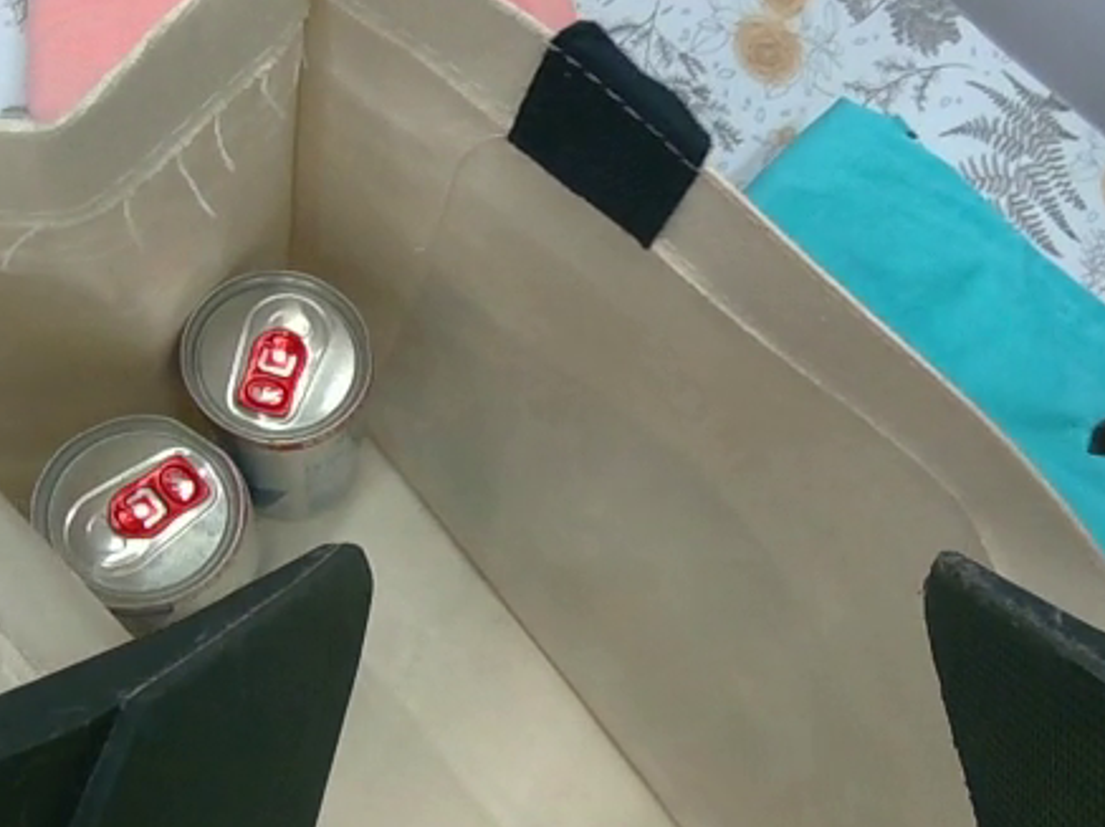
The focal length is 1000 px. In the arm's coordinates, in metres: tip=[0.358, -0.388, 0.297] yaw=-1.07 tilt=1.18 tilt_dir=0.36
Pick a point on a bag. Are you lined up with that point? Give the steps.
Bag: pixel (648, 792)
Where the gripper would land if lowered straight down: (424, 670)
Offset right in the image ≈ 0.096 m
Offset up in the image ≈ -0.048 m
Image right, in the arm's axes = (cos(yaw), sin(yaw)) = (cos(-1.07), sin(-1.07)) = (0.480, -0.877)
Image up, in the arm's axes = (-sin(yaw), cos(yaw)) = (0.877, 0.480)
Move = offset right × image right + offset up × image up = 0.096 × (0.480, -0.877) + (-0.048) × (0.877, 0.480) = (0.004, -0.107) m
Target = tip + move = (0.358, -0.388) + (0.004, -0.107) = (0.362, -0.495) m
Length of the move = √(0.004² + (-0.107)²) = 0.107 m
Lined up (within 0.02 m)? 0.107 ≥ 0.02, so no
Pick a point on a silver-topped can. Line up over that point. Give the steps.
Silver-topped can: pixel (276, 342)
Where the gripper would land if lowered straight down: (424, 670)
Offset right in the image ≈ -0.062 m
Offset up in the image ≈ 0.082 m
Image right, in the arm's axes = (cos(yaw), sin(yaw)) = (cos(-1.07), sin(-1.07)) = (0.480, -0.877)
Image up, in the arm's axes = (-sin(yaw), cos(yaw)) = (0.877, 0.480)
Move = offset right × image right + offset up × image up = -0.062 × (0.480, -0.877) + 0.082 × (0.877, 0.480) = (0.042, 0.094) m
Target = tip + move = (0.358, -0.388) + (0.042, 0.094) = (0.400, -0.294) m
Length of the move = √(0.042² + 0.094²) = 0.103 m
Lined up to begin with (within 0.02 m)? 0.103 ≥ 0.02, so no
